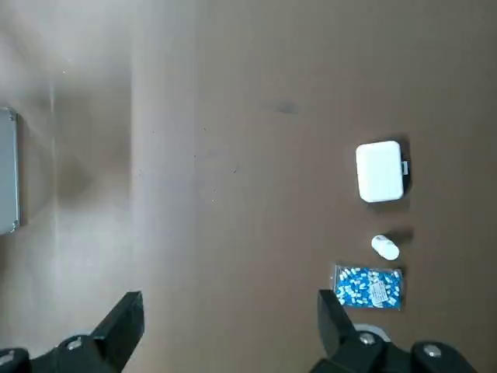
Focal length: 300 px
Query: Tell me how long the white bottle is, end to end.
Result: 5.7 cm.
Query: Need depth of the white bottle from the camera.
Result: 55.4 cm.
